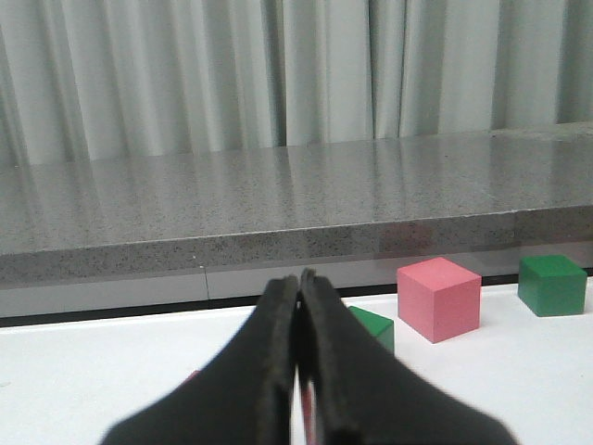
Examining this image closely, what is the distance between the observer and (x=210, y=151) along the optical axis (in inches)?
44.41

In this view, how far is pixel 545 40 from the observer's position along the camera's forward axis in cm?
108.4

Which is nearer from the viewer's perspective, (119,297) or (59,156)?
(119,297)

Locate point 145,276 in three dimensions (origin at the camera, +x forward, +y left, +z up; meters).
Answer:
(0.554, 0.185, -0.091)

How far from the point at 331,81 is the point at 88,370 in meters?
0.83

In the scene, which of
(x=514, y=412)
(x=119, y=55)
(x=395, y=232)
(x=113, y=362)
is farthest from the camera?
(x=119, y=55)

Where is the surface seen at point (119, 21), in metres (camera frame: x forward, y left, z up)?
(1.038, 0.402, 0.408)

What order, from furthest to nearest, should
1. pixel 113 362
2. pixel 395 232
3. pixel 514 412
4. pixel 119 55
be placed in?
pixel 119 55 → pixel 395 232 → pixel 113 362 → pixel 514 412

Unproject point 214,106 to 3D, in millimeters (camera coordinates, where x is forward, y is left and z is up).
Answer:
(1084, 197, 228)

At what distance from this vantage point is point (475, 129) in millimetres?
1141

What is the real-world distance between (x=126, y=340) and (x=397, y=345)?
30.1cm

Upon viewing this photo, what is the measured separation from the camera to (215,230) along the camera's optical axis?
0.55 metres

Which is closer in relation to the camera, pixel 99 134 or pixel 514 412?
pixel 514 412

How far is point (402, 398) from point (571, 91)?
1309mm

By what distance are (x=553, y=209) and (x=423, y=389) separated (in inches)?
21.92

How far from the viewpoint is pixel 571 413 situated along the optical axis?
0.36m

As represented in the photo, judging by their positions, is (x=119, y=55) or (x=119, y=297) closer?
(x=119, y=297)

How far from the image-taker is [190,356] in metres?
0.48

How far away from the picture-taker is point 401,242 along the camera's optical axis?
547 mm

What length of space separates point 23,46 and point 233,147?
51.2 centimetres

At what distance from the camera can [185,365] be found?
1.523 ft

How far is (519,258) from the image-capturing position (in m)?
0.56

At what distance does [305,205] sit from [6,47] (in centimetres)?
84.1
